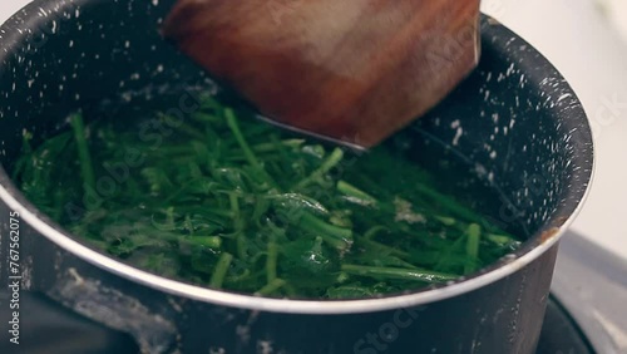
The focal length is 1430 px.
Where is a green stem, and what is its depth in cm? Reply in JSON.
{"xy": [399, 274], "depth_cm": 40.6}
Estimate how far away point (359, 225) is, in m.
0.442
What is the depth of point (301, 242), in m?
0.417
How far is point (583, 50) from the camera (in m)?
0.499
